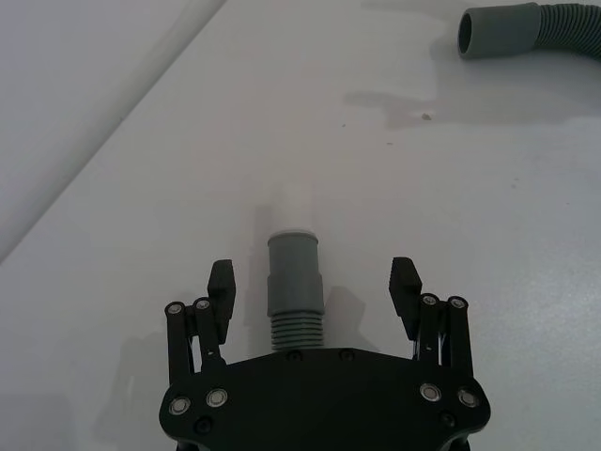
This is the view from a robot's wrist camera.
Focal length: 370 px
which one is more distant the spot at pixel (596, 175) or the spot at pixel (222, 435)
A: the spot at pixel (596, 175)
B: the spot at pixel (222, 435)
A
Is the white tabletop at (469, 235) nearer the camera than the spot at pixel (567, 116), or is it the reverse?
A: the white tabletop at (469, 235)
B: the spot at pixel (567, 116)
A
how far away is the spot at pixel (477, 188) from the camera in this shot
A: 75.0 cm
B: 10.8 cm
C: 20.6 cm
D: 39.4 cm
C
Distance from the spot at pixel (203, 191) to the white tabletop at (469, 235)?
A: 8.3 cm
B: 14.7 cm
B
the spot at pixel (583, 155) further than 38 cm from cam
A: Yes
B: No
B
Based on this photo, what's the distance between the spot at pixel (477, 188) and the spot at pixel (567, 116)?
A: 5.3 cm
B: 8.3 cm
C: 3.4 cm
B
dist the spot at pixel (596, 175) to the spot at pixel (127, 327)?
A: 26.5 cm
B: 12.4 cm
A
